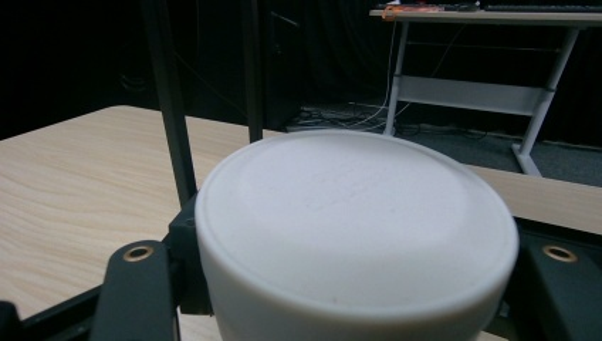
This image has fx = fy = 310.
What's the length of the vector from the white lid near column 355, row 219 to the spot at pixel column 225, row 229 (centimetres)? 2.9 cm
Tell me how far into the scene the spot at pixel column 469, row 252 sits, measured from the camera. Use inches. 2.5 in
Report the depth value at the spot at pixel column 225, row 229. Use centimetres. 6.7 cm
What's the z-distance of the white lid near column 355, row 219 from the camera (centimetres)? 7.1 cm
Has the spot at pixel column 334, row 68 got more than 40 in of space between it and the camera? Yep
